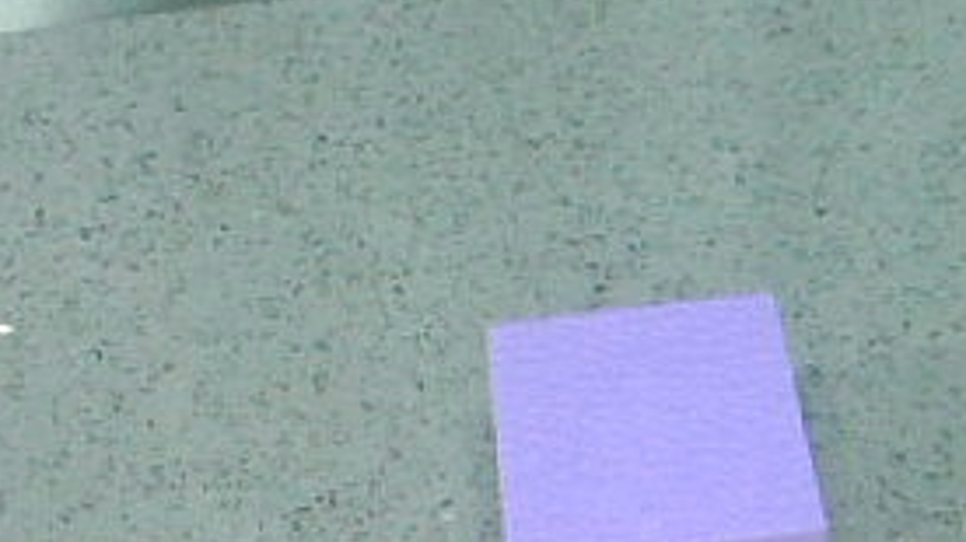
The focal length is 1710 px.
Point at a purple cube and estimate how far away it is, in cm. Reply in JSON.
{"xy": [659, 480], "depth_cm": 32.8}
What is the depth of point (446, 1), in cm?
50.6
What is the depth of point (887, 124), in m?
0.469
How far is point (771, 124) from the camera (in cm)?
46.9
